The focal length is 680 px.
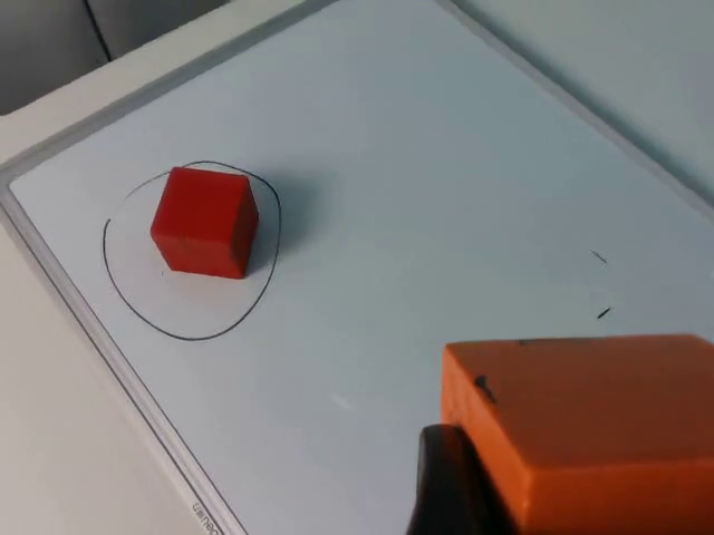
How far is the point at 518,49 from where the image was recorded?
567mm

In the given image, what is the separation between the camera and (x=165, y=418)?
0.413 metres

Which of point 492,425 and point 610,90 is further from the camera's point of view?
point 610,90

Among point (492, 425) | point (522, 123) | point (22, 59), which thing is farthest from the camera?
point (22, 59)

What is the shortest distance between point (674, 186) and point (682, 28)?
17.5cm

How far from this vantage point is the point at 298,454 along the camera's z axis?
1.314ft

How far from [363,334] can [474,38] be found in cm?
28.0

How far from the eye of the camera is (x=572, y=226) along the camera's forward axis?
0.472 m

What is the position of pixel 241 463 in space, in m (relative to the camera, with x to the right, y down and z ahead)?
(-0.069, 0.107, 0.399)

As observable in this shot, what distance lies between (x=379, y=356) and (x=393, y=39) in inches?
11.01

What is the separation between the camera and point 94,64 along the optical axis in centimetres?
63.9

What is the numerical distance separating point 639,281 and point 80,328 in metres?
0.364

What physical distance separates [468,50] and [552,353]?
1.543 feet

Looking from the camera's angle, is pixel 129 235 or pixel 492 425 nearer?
pixel 492 425

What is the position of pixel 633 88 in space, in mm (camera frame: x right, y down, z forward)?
(214, -150, 542)

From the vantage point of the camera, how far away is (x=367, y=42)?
560 mm

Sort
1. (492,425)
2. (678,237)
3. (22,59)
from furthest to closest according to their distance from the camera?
(22,59) > (678,237) > (492,425)

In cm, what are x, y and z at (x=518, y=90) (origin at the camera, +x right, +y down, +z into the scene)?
(12.2, -14.7, 53.4)

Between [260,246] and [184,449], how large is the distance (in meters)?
0.142

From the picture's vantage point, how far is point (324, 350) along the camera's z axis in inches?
16.93

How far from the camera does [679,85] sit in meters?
0.543

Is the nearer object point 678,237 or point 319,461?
point 319,461

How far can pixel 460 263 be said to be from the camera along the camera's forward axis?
0.458m
